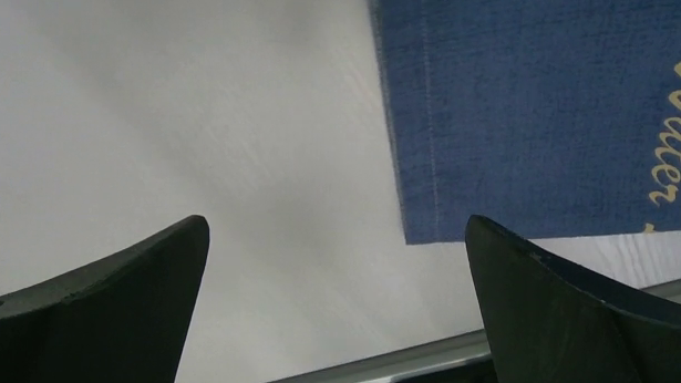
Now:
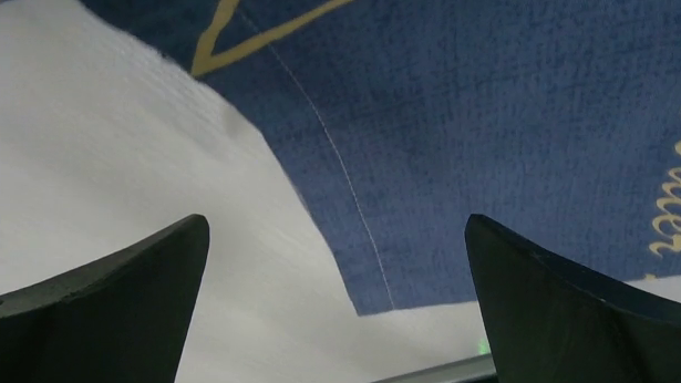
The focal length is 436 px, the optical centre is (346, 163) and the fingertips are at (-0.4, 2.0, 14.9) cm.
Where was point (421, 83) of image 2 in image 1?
[496, 17]
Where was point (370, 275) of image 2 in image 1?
[425, 197]
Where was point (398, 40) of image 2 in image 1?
out of view
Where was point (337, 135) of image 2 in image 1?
[431, 53]
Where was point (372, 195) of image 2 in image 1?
[442, 116]
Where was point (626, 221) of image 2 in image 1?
[631, 169]
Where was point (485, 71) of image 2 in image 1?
[541, 14]
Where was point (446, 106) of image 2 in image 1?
[510, 40]
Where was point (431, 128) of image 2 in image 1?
[496, 58]
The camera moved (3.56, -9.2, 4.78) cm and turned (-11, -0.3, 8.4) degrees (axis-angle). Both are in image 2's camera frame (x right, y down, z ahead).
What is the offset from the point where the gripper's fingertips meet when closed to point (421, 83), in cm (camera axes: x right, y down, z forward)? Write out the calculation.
Match in image 1: (496, 17)
Lens distortion: small
With the camera's turn undone = (496, 17) rotated by (11, 0.3, -8.4) degrees = (481, -107)
Disparity in y = -107 - 83 = -190 px
Pixels from centre = -107 - 163 = -270 px
Depth = (focal length × move down - pixels from centre × move ahead) / disparity = (436 × (-9.2) - (-270) × 4.78) / (-190) = (-4011.2 - (-1290.6)) / (-190) = -2720.6 / (-190) = 14.3 cm
Right of the camera = (x - centre x) × depth / focal length = (421 - 346) × 14.3 / 436 = 2.5 cm
Down from the camera = (y - centre y) × depth / focal length = (83 - 163) × 14.3 / 436 = -2.6 cm
Offset = (right, down, depth) - fingertips = (2.5, -2.6, 14.3) - (-0.4, 2.0, 14.9) = (2.9, -4.6, -0.6) cm
Between the fingers? no
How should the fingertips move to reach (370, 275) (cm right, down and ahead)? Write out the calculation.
Match in image 1: (425, 197)
Lens distortion: small
With the camera's turn undone = (425, 197) rotated by (11, 0.3, -8.4) degrees = (426, 101)
Disparity in y = 101 - 275 = -174 px
Pixels from centre = 101 - 163 = -62 px
Depth = (focal length × move down - pixels from centre × move ahead) / disparity = (436 × (-9.2) - (-62) × 4.78) / (-174) = (-4011.2 - (-296.36)) / (-174) = -3714.84 / (-174) = 21.3 cm
Right of the camera = (x - centre x) × depth / focal length = (370 - 346) × 21.3 / 436 = 1.2 cm
Down from the camera = (y - centre y) × depth / focal length = (275 - 163) × 21.3 / 436 = 5.5 cm
Offset = (right, down, depth) - fingertips = (1.2, 5.5, 21.3) - (-0.4, 2.0, 14.9) = (1.6, 3.5, 6.4) cm
Between the fingers? no
